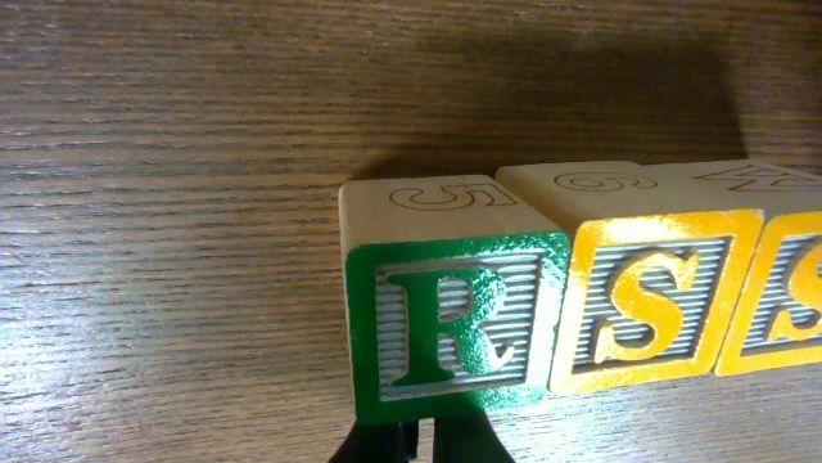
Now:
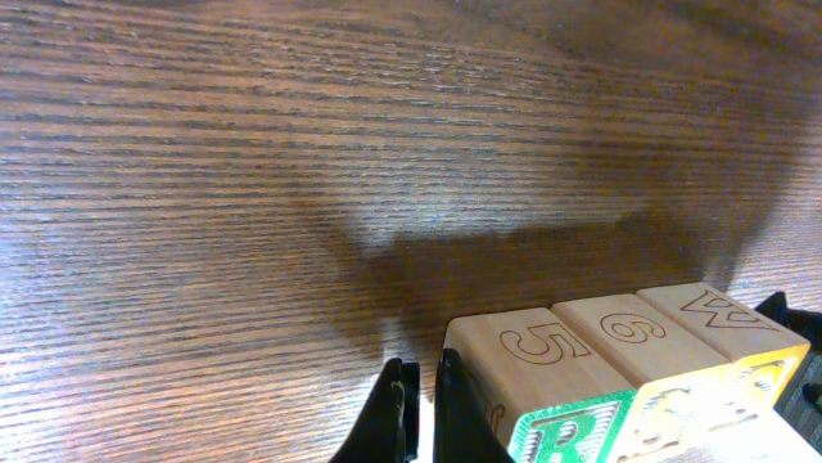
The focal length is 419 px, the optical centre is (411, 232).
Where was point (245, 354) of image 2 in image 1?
[80, 186]
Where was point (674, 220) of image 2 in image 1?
[694, 45]
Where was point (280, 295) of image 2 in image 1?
[107, 103]
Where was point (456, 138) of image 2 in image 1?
out of view
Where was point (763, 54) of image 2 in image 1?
out of view
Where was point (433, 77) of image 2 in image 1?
out of view
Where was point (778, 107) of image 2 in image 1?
out of view
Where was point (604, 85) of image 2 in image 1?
out of view
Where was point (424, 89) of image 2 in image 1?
out of view
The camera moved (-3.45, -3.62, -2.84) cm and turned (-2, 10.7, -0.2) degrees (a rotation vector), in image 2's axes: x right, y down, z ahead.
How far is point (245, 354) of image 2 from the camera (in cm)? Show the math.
Same point in image 1: (80, 186)
Lens distortion: small
Corrected for the turn = (80, 186) rotated by (2, -10.7, 0.2) degrees = (-73, 159)
Disparity in x = -73 - 245 = -318 px
Pixels from centre = -73 - 411 = -484 px
Depth = (focal length × move right - pixels from centre × move ahead) / disparity = (419 × (-3.45) - (-484) × (-2.84)) / (-318) = (-1445.55 - 1374.56) / (-318) = -2820.11 / (-318) = 8.9 cm
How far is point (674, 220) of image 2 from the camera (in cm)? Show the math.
Same point in image 1: (694, 45)
Lens distortion: small
Corrected for the turn = (694, 45) rotated by (2, -10.7, 0.2) degrees = (596, 47)
Disparity in y = 47 - 220 = -173 px
Pixels from centre = 47 - 232 = -185 px
Depth = (focal length × move down - pixels from centre × move ahead) / disparity = (419 × (-3.62) - (-185) × (-2.84)) / (-173) = (-1516.78 - 525.4) / (-173) = -2042.18 / (-173) = 11.8 cm
